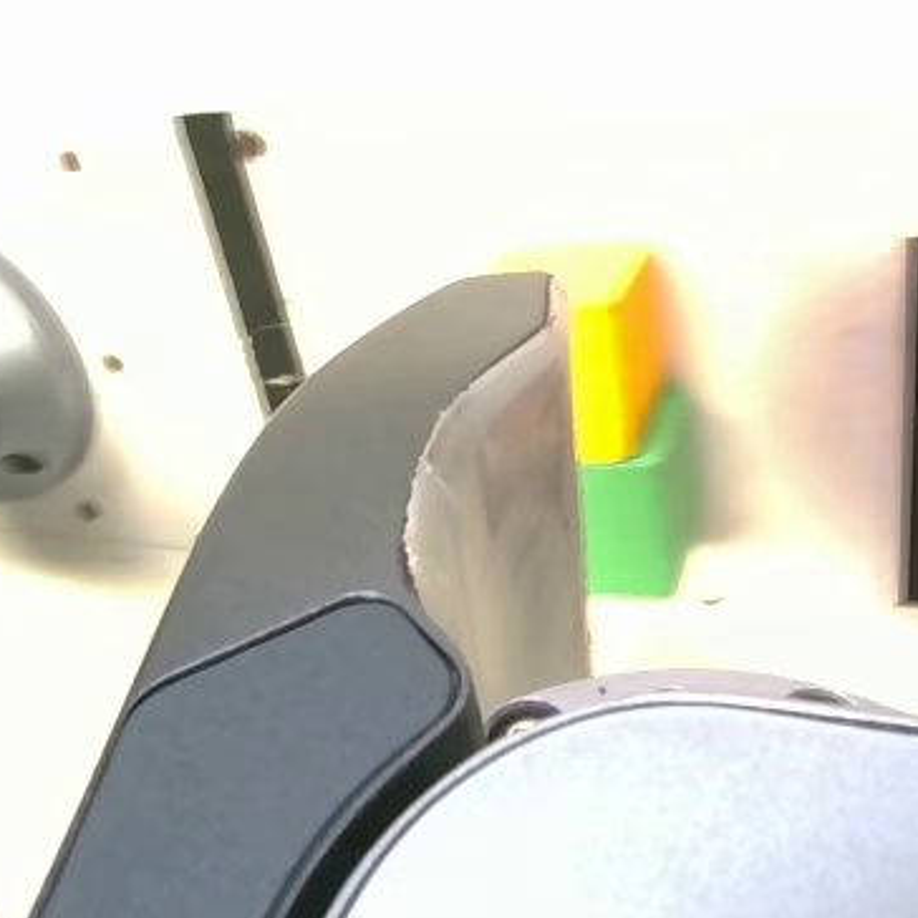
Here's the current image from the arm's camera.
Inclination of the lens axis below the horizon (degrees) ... 50
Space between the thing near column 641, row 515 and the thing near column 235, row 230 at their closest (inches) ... 4.0
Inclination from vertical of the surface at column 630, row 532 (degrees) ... 82
